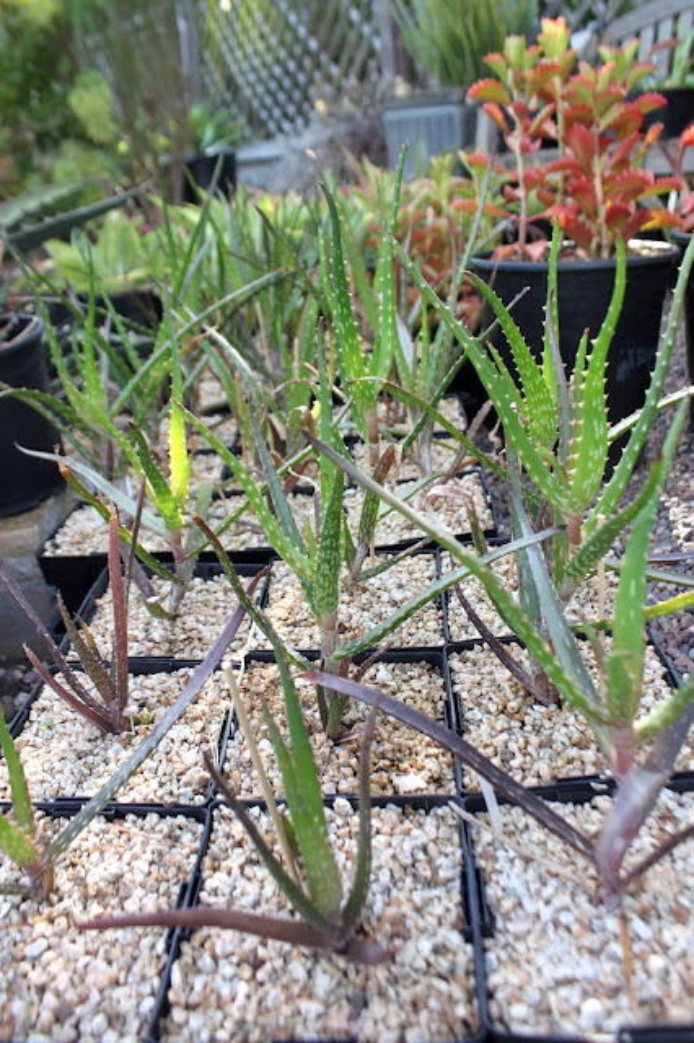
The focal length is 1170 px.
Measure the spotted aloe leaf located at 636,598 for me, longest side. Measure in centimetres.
9.4 cm end to end.
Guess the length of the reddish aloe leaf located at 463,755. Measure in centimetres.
10.7 cm or so.
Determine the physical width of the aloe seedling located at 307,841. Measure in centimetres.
It measures about 9.7 cm.
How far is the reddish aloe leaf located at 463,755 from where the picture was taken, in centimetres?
Estimated at 37.2 cm.
